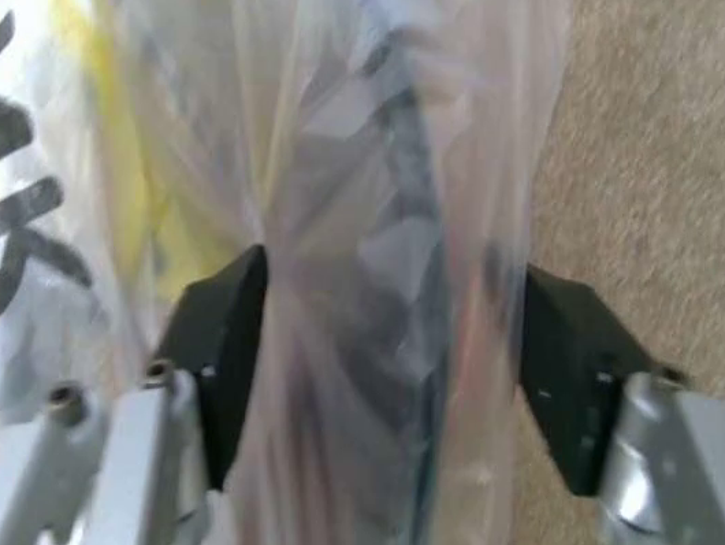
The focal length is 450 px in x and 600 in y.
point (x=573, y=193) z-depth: 12.7 inches
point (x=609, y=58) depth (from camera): 12.6 inches
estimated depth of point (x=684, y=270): 11.7 inches
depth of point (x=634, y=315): 12.0 inches
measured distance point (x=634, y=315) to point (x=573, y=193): 2.8 inches
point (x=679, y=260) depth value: 11.8 inches
